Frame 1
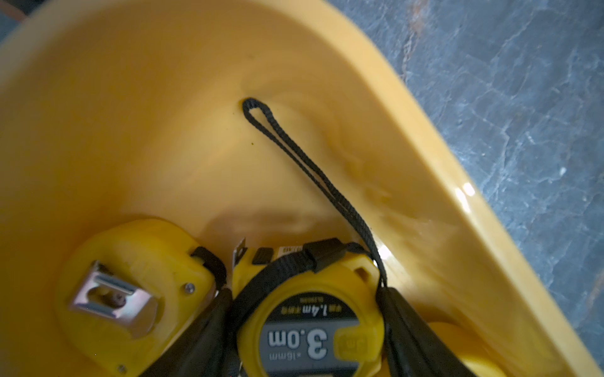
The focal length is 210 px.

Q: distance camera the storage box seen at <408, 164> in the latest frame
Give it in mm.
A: 52 mm
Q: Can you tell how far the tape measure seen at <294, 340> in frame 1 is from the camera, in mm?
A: 74 mm
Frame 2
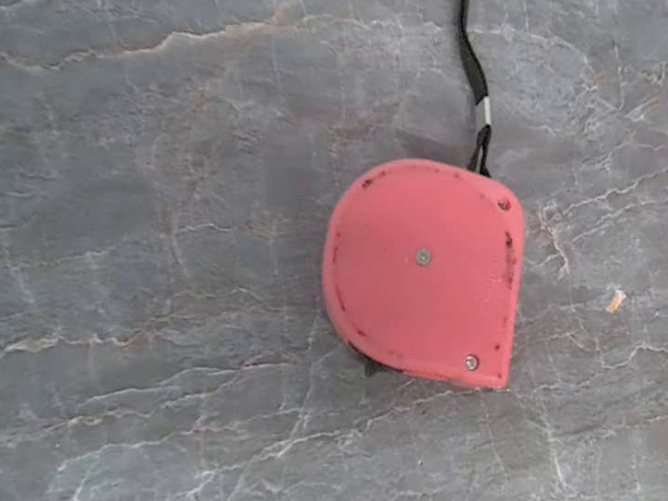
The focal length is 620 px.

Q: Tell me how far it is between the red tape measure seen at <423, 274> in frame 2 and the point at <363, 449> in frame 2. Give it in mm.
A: 53 mm
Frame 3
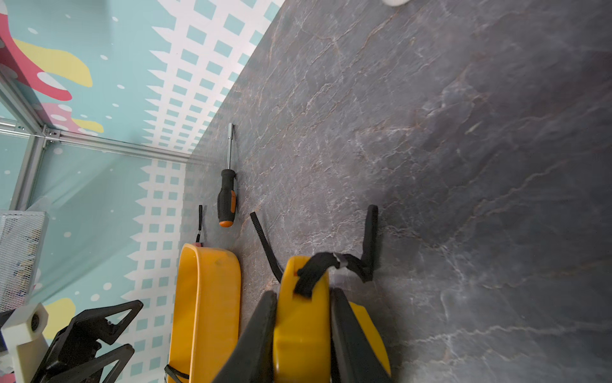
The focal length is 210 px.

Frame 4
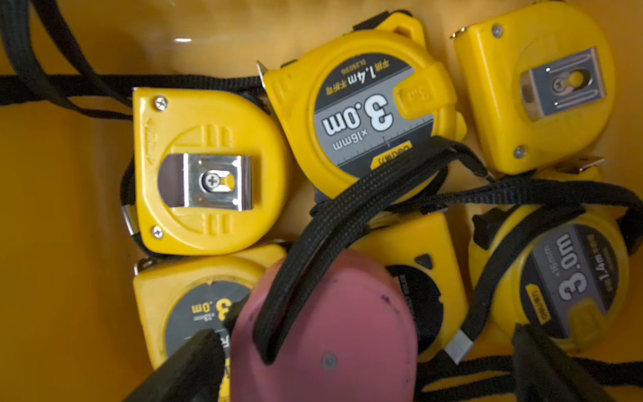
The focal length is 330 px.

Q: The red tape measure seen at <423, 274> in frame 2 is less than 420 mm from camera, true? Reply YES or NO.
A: YES
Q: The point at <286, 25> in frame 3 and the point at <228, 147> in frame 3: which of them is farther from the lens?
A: The point at <228, 147> in frame 3
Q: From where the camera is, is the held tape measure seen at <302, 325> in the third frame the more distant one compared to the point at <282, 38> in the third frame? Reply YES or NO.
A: NO
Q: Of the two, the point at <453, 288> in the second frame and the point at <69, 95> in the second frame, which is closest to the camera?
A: The point at <453, 288> in the second frame
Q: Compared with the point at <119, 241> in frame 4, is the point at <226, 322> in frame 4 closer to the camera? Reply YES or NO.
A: YES
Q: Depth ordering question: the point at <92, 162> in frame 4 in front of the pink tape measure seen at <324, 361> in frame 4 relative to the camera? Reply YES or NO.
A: NO
